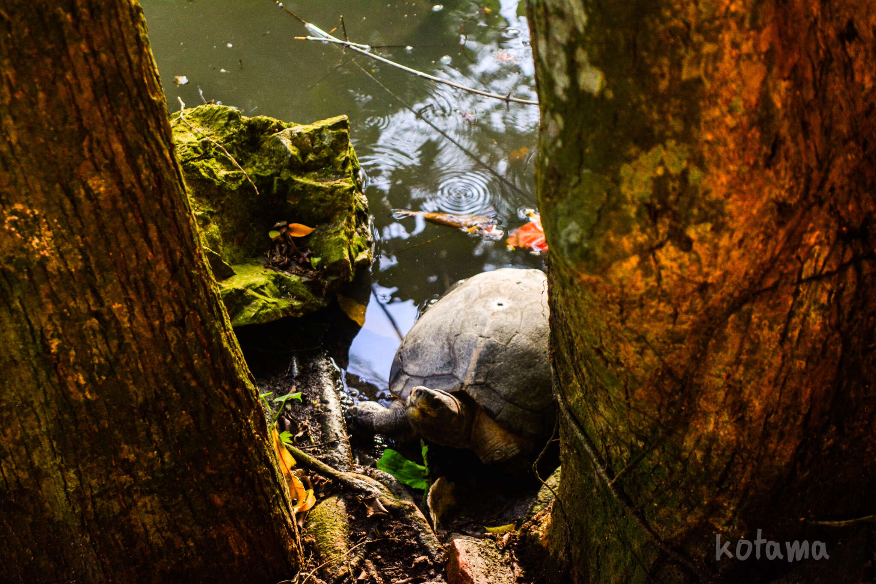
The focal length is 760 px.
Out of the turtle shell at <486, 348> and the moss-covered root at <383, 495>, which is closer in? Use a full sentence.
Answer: Of the moss-covered root at <383, 495> and the turtle shell at <486, 348>, the one nearer the lens is the moss-covered root.
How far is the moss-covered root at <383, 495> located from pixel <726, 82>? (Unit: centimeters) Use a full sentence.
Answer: Measured in 3D, the distance from the moss-covered root at <383, 495> to pixel <726, 82> is 80 cm.
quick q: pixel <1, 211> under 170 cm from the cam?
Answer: yes
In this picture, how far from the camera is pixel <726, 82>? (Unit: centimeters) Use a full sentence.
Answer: The distance from the camera to pixel <726, 82> is 67 cm.
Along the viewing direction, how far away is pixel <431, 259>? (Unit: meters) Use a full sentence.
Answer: From the viewpoint of this photo, pixel <431, 259> is 1.98 m away.
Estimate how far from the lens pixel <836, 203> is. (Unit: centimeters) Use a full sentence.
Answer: The camera is separated from pixel <836, 203> by 72 cm.
